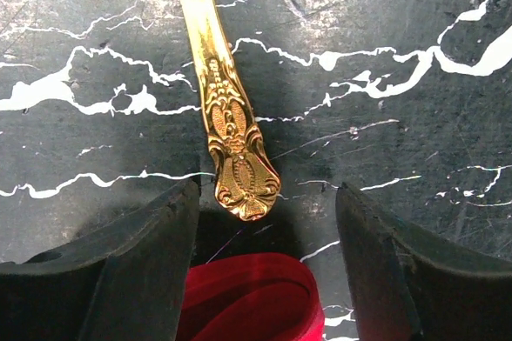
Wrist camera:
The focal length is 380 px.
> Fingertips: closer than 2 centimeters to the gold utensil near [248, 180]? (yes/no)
Yes.
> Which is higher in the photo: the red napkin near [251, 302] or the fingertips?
The fingertips.
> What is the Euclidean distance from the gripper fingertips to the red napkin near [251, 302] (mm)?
55 millimeters.
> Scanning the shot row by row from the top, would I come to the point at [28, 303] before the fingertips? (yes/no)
No.
